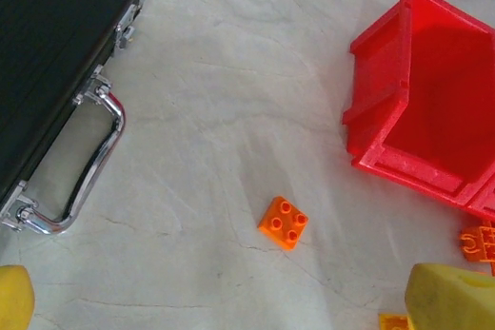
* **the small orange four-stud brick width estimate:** 3.4cm
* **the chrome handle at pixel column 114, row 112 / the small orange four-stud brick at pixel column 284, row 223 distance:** 15.5cm
